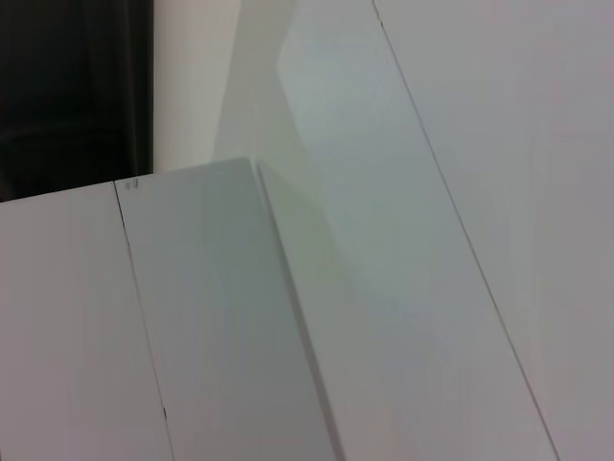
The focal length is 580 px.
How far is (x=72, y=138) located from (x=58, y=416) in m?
3.363

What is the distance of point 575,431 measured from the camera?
0.556 metres

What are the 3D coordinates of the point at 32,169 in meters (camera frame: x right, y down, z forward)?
(-2.103, -0.468, 4.385)

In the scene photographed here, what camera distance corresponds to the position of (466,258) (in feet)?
2.186

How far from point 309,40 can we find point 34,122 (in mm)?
3660

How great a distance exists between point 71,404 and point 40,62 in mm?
3204

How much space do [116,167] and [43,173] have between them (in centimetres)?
56.1

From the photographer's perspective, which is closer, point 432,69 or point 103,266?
point 432,69

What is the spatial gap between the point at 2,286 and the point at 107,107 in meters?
2.908

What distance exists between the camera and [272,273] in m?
1.401

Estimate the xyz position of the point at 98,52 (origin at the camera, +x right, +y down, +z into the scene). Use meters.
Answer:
(-1.360, -1.136, 3.708)

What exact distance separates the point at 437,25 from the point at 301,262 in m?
0.690

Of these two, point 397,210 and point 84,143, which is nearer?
point 397,210

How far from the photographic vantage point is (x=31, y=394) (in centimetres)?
121.9

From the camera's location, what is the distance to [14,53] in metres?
3.772

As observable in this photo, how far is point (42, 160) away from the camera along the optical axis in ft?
14.174

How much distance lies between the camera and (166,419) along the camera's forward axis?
4.008ft

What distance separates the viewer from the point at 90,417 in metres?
1.205

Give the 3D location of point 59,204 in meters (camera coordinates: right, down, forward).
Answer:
(-0.621, -0.069, 1.436)

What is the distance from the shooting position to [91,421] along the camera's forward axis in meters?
1.200

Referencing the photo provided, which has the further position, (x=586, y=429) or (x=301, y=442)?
(x=301, y=442)

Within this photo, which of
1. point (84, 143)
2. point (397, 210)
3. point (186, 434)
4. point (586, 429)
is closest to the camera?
point (586, 429)

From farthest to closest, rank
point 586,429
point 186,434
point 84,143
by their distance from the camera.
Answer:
point 84,143 > point 186,434 > point 586,429
